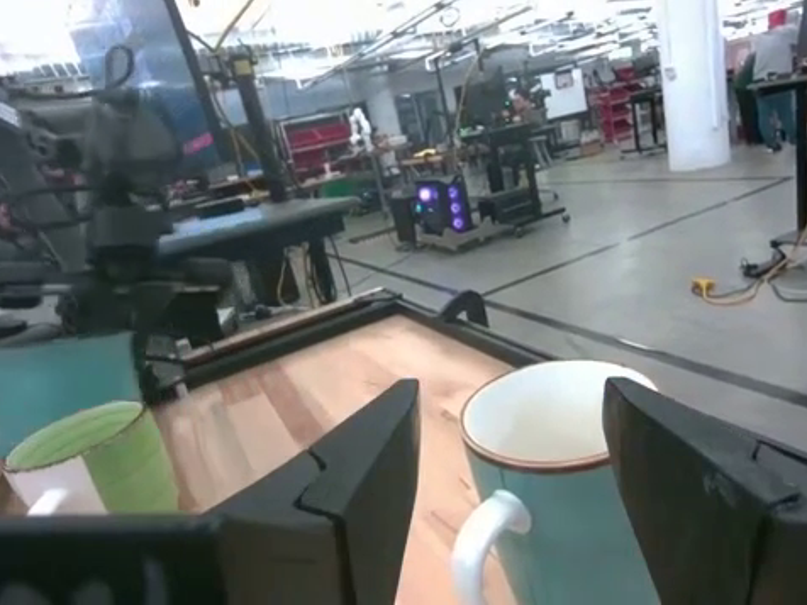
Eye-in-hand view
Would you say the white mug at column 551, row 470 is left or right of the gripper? Confirmed: right.
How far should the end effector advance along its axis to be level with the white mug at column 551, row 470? 8 centimeters forward.
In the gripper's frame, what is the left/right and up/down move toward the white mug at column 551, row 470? It's 3 centimeters right and 8 centimeters down in the gripper's frame.
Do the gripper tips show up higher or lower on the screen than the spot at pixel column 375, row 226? In the picture, the gripper tips appear lower than the spot at pixel column 375, row 226.
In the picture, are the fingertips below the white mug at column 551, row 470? No.
